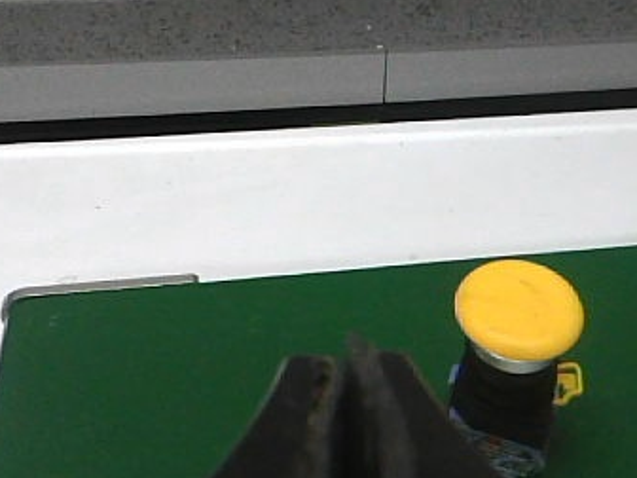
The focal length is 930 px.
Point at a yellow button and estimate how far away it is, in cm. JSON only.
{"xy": [516, 308], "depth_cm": 26.5}
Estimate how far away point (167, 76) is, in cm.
54.9
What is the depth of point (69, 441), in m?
0.332
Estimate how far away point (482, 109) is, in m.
0.594
